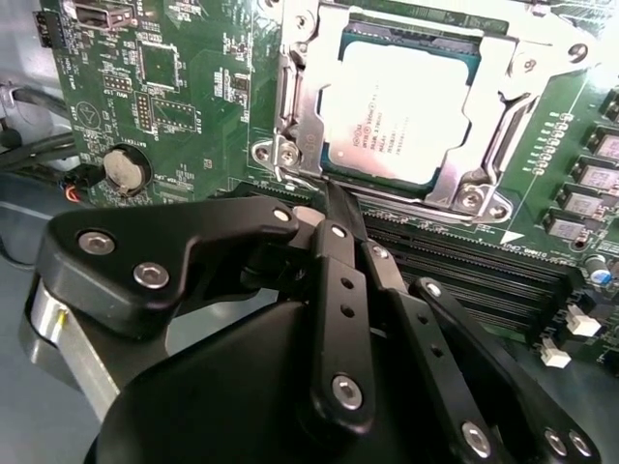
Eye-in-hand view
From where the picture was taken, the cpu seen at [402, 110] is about 0.127 m away.
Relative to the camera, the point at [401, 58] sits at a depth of 0.118 m.
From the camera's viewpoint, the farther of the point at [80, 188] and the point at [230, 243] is the point at [80, 188].
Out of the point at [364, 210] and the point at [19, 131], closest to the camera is the point at [364, 210].
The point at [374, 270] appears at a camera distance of 0.116 m.
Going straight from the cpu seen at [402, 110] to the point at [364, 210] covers 0.046 m.
